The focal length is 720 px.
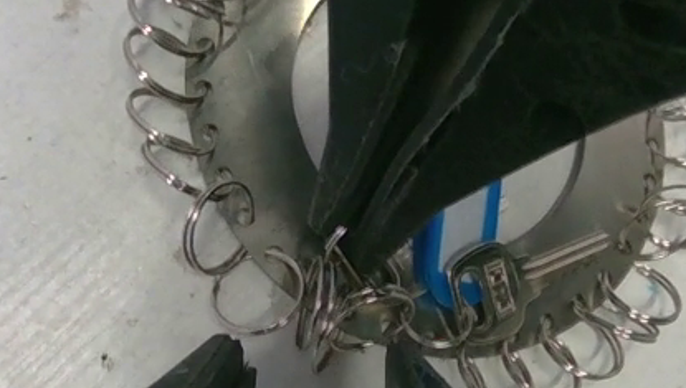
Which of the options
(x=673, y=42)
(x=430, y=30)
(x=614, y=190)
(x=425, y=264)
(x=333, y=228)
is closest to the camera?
(x=673, y=42)

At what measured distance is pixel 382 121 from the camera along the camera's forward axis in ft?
0.411

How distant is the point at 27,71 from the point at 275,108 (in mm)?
60

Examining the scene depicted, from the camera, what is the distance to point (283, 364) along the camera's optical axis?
0.556 feet

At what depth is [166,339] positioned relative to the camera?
16.4 cm

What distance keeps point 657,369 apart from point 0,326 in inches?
6.74

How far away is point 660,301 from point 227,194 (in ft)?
0.416

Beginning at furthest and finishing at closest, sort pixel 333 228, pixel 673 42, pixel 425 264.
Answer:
pixel 425 264 > pixel 333 228 > pixel 673 42

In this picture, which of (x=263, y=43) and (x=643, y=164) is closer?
(x=263, y=43)

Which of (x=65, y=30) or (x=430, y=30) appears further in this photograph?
(x=65, y=30)

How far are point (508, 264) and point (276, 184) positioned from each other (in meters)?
0.066

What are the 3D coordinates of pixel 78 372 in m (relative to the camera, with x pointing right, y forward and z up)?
(-0.059, 0.157, -0.040)

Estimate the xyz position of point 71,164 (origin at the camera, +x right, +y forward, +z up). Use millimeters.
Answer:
(-64, 169, 7)

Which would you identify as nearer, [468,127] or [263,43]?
[468,127]

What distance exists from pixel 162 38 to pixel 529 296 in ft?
0.384

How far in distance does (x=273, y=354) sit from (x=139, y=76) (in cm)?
7.6

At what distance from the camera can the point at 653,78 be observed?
78 millimetres

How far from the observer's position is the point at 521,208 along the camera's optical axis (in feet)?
0.654

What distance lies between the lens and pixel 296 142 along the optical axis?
0.187m

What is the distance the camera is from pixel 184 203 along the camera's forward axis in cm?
17.4

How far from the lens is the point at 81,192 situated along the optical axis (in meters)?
0.168

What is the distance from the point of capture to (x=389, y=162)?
136mm

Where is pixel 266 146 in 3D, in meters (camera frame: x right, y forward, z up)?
(-0.019, 0.184, 0.012)
